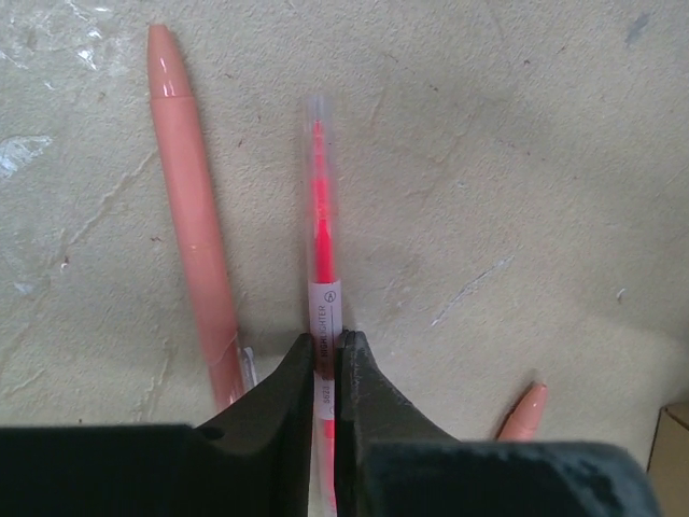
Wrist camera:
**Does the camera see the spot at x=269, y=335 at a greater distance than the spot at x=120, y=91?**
Yes.

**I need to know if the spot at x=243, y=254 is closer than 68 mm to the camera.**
No.

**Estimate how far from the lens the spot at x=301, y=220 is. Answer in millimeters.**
139

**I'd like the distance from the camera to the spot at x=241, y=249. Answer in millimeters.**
138

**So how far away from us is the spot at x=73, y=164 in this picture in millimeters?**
122

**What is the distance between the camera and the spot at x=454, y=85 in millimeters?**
136

